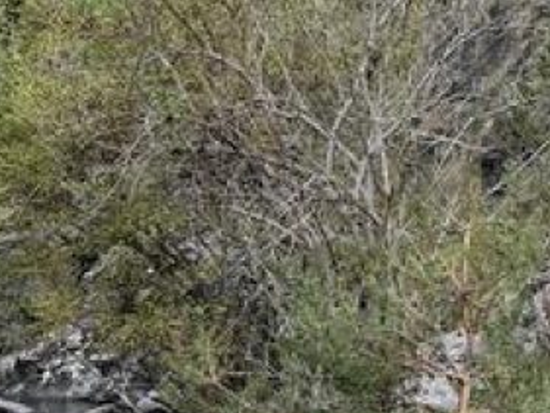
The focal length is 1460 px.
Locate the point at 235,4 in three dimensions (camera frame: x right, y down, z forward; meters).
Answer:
(-0.34, -1.75, 12.65)

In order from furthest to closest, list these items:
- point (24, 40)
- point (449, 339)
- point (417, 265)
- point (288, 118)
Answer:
point (24, 40) > point (288, 118) > point (449, 339) > point (417, 265)

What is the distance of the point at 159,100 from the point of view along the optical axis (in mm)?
13821

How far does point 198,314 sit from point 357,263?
19.2ft

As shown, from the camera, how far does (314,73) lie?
40.7 ft

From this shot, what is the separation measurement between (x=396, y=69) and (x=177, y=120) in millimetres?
3084

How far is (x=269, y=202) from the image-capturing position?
11.9 metres

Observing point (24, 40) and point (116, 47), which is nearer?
point (116, 47)

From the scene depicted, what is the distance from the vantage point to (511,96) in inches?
494

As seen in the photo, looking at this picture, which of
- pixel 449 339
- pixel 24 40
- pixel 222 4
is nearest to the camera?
pixel 449 339

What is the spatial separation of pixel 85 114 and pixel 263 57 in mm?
4304

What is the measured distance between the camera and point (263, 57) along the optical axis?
11.7 m

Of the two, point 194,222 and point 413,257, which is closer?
point 413,257

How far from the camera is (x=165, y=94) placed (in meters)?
13.8

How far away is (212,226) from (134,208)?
3.81 feet

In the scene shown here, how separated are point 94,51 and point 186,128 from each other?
2.92m

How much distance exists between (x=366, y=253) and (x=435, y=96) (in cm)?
434

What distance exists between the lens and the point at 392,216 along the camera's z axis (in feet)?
25.6

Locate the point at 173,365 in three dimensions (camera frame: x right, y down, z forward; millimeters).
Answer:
(-758, 1177, 10797)

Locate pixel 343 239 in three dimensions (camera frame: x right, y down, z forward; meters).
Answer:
(0.40, 0.19, 8.60)

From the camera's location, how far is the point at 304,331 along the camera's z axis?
5.99m

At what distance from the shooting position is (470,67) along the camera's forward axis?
14942 mm

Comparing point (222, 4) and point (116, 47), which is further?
point (116, 47)
